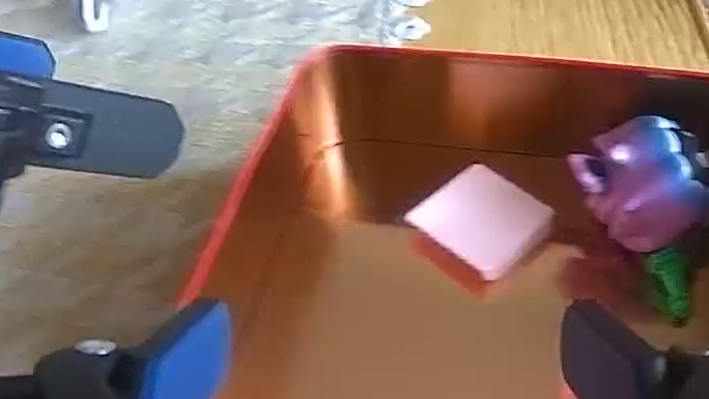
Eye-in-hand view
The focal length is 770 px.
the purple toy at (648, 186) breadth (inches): 1.8
